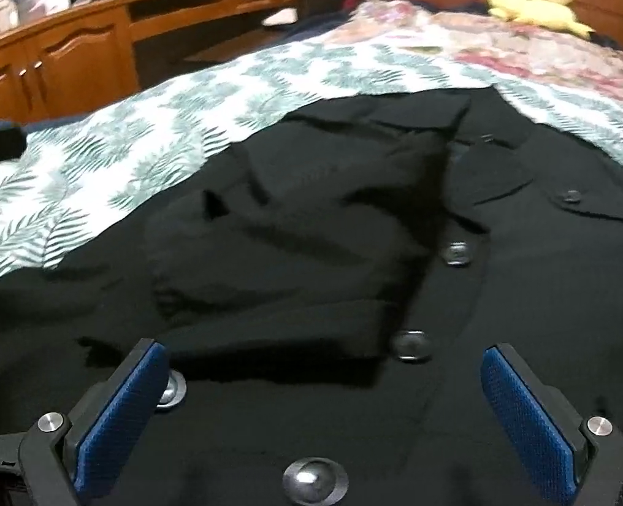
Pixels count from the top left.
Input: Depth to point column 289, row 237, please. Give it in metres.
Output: The camera is 0.207 m from point column 289, row 237.
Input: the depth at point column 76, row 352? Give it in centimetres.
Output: The camera is 18.2 cm from point column 76, row 352.
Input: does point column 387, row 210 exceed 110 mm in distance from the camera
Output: Yes
